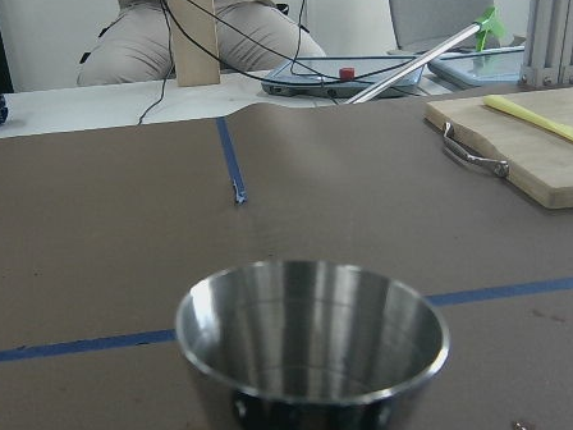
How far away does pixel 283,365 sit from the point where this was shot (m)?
~0.250m
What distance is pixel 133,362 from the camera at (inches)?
~11.9in
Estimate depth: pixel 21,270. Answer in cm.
~38.9cm
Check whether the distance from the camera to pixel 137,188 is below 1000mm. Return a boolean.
true
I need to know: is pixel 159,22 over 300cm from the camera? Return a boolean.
false
